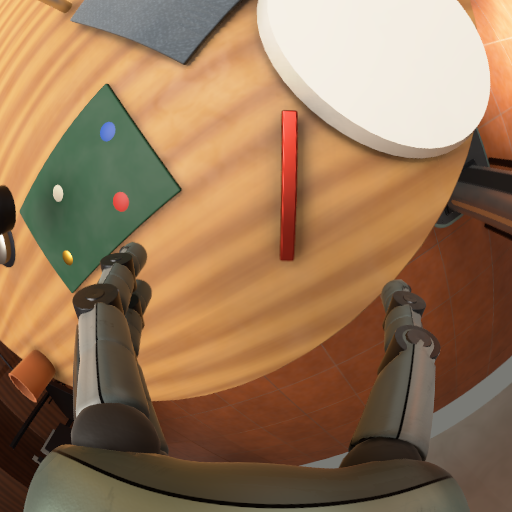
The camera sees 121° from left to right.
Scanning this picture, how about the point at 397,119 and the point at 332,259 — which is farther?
the point at 332,259

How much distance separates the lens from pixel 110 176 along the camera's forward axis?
222 mm

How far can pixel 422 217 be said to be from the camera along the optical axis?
0.745 ft

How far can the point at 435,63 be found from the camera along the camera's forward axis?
0.143 meters

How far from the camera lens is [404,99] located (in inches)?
6.48

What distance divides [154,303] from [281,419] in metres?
1.753

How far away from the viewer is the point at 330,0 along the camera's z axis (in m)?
0.130

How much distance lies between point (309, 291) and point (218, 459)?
2.787 m

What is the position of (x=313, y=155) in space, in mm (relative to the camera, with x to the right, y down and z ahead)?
(55, -95, 213)

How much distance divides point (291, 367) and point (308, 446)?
4.064ft

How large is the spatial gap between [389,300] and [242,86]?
8.47 inches

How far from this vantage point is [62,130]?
0.205 m

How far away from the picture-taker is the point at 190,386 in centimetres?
34.4

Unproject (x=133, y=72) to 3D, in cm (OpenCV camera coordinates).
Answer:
(-13.0, -19.4, 18.3)

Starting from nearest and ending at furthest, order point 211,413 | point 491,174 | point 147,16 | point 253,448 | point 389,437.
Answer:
point 389,437
point 147,16
point 491,174
point 211,413
point 253,448

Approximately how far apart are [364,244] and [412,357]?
197mm

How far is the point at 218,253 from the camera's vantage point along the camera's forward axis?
10.05 inches

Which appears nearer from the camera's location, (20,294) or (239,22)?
(239,22)

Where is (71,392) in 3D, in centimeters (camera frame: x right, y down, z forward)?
(-100.2, 74.1, 90.4)

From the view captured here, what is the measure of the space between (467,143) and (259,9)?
0.269 meters

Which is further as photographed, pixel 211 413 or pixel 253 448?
pixel 253 448

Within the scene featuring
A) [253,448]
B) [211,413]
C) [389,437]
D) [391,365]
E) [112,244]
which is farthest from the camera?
[253,448]

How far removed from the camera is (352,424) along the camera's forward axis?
62.33 inches
